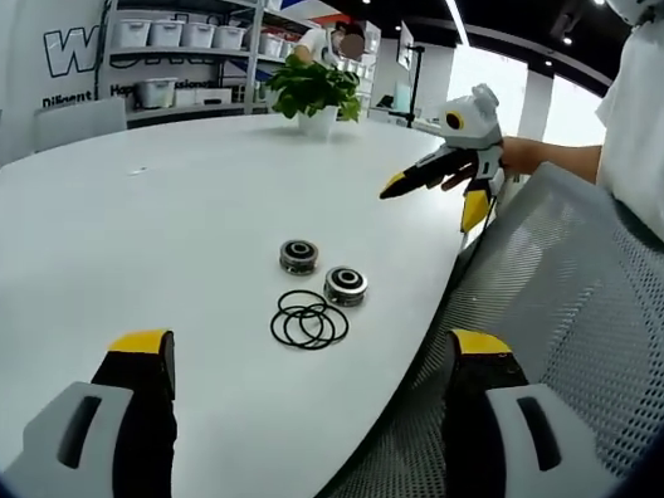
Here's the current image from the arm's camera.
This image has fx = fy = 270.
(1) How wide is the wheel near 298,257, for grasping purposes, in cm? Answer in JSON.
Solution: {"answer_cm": 4.0}
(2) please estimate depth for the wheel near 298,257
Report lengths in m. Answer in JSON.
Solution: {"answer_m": 0.274}
